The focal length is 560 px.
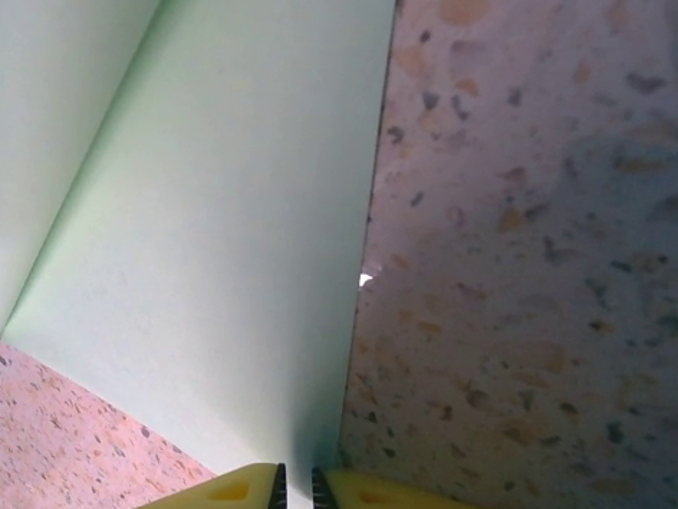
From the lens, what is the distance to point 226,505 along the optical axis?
0.233ft

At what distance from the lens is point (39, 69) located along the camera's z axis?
0.233 ft

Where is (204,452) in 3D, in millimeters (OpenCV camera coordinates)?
(-26, 39, 107)

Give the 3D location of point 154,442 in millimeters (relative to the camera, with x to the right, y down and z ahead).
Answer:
(-40, 41, 118)

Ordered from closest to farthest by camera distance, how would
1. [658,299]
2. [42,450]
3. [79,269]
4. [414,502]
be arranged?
[658,299] < [414,502] < [79,269] < [42,450]

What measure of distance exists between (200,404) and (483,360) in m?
0.057

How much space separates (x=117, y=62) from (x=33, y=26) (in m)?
0.011

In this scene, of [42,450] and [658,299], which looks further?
[42,450]

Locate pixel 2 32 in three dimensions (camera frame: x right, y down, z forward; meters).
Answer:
(-0.042, -0.028, 0.068)

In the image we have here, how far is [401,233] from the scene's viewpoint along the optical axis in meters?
0.064

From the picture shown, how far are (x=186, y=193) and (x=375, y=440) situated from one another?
0.045 metres

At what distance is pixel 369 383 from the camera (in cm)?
7.6

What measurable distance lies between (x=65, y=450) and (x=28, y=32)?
12.4 centimetres

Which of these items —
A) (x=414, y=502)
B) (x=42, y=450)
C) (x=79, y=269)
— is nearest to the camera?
(x=414, y=502)

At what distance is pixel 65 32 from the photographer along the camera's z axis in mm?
68

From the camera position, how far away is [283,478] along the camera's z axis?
0.085 m

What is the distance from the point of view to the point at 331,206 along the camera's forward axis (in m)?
0.067

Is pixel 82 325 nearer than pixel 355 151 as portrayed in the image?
No

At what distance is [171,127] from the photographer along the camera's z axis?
0.076m

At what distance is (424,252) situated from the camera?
64 mm

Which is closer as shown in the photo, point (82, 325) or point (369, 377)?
point (369, 377)

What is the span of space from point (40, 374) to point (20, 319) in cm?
1.8
